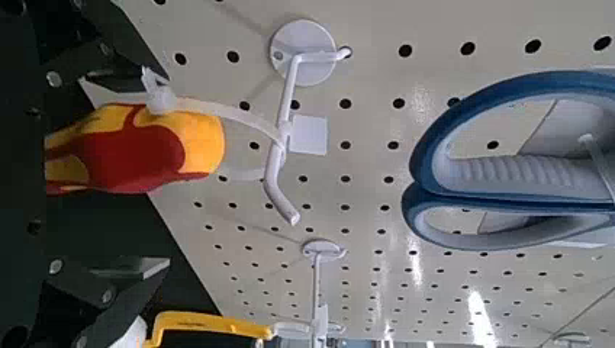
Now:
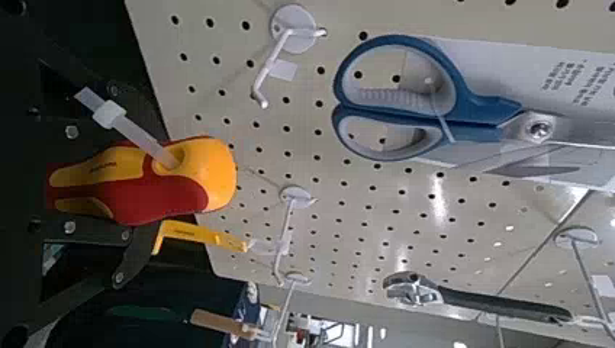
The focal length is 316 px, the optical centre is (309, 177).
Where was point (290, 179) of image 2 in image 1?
[313, 232]
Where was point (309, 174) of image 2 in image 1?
[337, 226]
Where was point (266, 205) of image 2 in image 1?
[284, 262]
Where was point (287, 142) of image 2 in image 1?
[305, 194]
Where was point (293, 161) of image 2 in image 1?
[315, 214]
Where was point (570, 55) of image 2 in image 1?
out of view
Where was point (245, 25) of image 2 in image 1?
[233, 56]
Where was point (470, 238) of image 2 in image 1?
[542, 272]
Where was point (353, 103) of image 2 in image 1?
[449, 190]
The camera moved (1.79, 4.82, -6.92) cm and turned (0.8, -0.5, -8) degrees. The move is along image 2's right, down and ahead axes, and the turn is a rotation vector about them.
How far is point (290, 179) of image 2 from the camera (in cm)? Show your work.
In image 1: (313, 232)
Lens distortion: small
Corrected for the turn = (313, 232) rotated by (-0.8, 0.5, 8) degrees = (308, 237)
Disparity in y = 237 - 179 = 58 px
Pixels from centre = 237 - 177 = 60 px
Depth = (focal length * move down - pixels from centre * move ahead) / disparity = (316 * 4.82 - 60 * (-6.92)) / 58 = (1523.12 - (-415.2)) / 58 = 1938.32 / 58 = 33.4 cm
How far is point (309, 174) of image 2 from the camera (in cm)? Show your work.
In image 1: (337, 226)
Lens distortion: small
Corrected for the turn = (337, 226) rotated by (-0.8, 0.5, 8) degrees = (332, 234)
Disparity in y = 234 - 174 = 60 px
Pixels from centre = 234 - 177 = 57 px
Depth = (focal length * move down - pixels from centre * move ahead) / disparity = (316 * 4.82 - 57 * (-6.92)) / 60 = (1523.12 - (-394.44)) / 60 = 1917.56 / 60 = 32.0 cm
